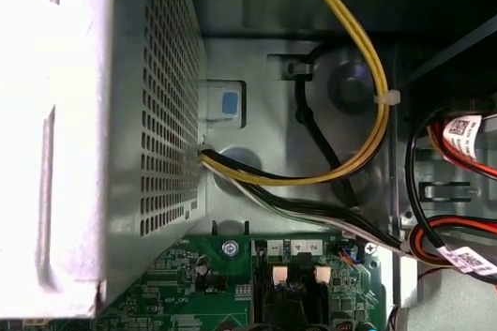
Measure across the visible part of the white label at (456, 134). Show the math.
True size ≈ 1.2 cm
Endpoints: (443, 132), (475, 137)
Size in pixels = √((475 - 443)² + (137 - 132)²) = 32 px
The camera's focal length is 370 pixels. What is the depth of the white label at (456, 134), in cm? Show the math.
Distance = focal length · true size / size in pixels = 370 · 1.2 / 32 = 13.9 cm
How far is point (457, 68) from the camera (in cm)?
15.7
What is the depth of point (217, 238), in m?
0.19
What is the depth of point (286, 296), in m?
0.14
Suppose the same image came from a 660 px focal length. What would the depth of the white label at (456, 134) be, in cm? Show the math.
Distance = focal length · true size / size in pixels = 660 · 1.2 / 32 = 24.8 cm
